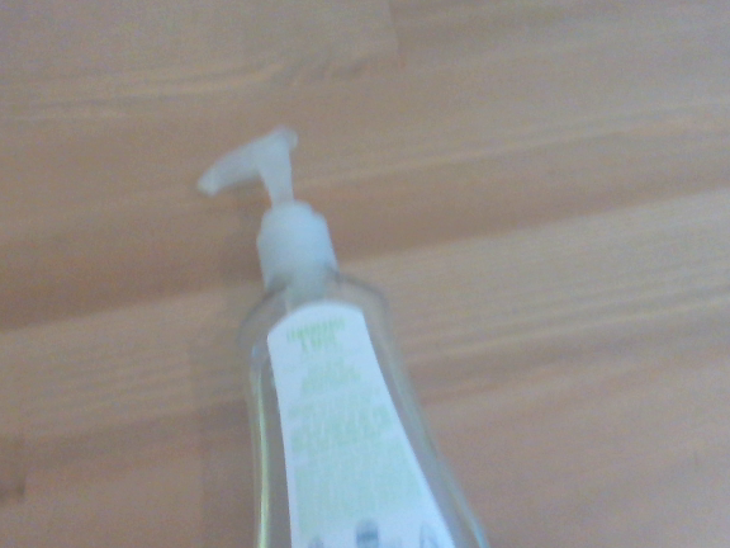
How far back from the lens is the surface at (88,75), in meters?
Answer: 0.328 m
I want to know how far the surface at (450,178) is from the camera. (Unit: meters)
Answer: 0.313 m
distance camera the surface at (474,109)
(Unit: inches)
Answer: 12.9 in
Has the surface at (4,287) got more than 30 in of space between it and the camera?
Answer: Nope
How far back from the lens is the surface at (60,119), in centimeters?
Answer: 31.9 cm
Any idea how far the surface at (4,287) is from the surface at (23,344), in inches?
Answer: 0.9 in
